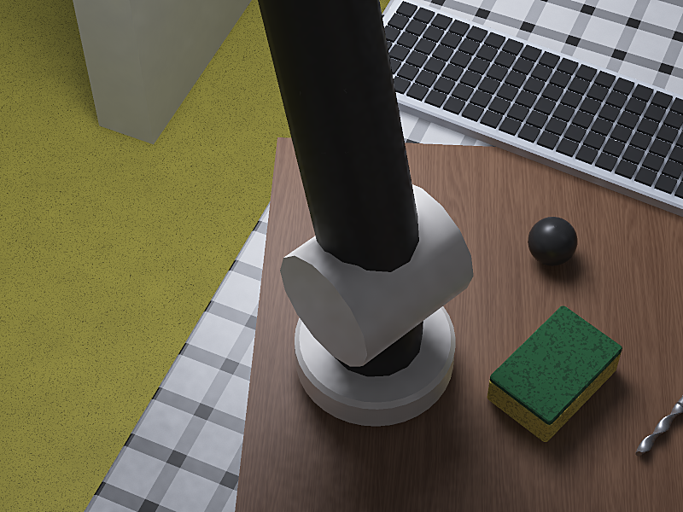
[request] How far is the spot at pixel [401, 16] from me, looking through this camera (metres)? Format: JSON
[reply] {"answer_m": 1.43}
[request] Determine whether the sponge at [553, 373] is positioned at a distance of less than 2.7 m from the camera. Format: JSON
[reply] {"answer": true}
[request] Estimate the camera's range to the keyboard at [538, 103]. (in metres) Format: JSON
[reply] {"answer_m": 1.36}
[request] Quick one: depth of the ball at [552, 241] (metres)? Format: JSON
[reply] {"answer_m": 1.23}
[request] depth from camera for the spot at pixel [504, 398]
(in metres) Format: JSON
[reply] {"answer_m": 1.16}
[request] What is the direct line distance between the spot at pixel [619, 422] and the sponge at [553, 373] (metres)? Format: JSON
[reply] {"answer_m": 0.07}
